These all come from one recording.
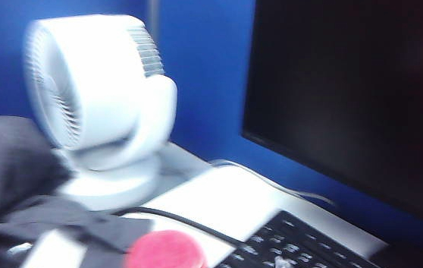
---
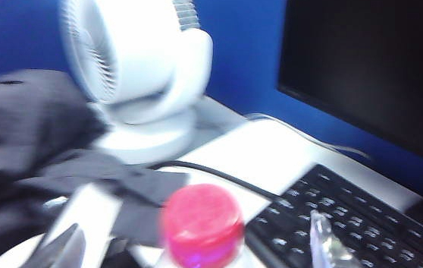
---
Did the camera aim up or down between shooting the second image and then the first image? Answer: Up.
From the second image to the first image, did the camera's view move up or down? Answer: Up.
